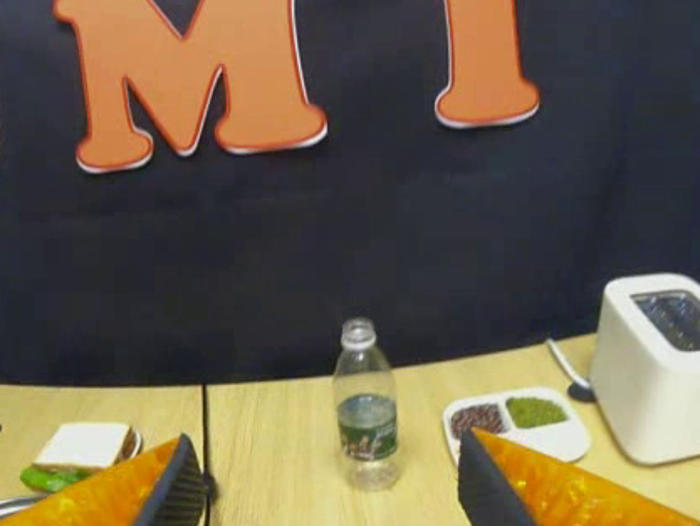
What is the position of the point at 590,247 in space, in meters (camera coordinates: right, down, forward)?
(0.351, -0.018, 0.727)

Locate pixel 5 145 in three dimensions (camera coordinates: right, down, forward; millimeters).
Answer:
(-448, -164, 575)

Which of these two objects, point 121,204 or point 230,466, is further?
point 121,204

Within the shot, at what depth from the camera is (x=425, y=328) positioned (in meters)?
0.775

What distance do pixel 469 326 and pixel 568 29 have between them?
1.623 feet

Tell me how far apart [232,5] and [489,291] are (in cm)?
55.7

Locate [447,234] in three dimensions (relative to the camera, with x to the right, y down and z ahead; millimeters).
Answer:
(132, -42, 711)

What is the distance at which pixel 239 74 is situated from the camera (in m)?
0.600

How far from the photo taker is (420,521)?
428 millimetres

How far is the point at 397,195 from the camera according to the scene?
684 millimetres

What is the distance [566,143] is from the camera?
25.95 inches

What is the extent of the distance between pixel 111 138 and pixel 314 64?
10.80 inches

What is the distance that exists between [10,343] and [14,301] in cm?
9.1

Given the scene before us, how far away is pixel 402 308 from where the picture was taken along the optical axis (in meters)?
0.758

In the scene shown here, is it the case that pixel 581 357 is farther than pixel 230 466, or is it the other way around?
pixel 581 357

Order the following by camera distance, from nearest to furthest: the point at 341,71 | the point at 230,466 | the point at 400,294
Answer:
the point at 230,466
the point at 341,71
the point at 400,294

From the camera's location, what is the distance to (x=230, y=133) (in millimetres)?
631

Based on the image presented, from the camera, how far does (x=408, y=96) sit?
2.072 feet

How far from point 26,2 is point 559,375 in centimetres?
86.3

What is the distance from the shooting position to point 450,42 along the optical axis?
59.8 centimetres

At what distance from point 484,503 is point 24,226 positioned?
0.706m

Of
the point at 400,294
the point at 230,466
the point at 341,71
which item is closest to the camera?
the point at 230,466
